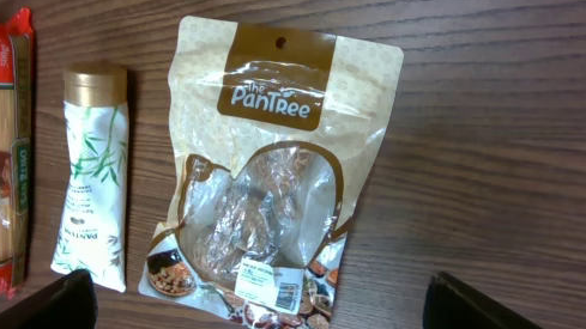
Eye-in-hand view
The physical width of the gold cap comes out to 0.045m.
The physical width of the brown PanTree pouch comes out to 0.140m.
The overall length of the white barcode label located at column 267, row 285 works out to 0.048m.
At full length, the brown PanTree pouch measures close to 0.224m.
